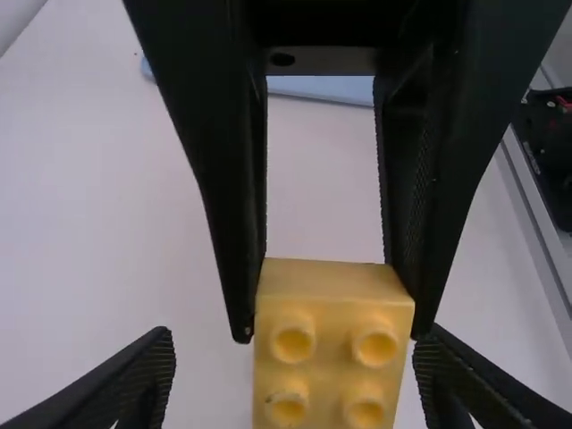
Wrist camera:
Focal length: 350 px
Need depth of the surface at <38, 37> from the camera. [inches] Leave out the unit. 19
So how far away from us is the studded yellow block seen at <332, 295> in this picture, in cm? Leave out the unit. 7
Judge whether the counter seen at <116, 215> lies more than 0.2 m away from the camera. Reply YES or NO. YES.
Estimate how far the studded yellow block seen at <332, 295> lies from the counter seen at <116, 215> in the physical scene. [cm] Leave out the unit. 34
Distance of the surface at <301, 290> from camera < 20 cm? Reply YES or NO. YES.
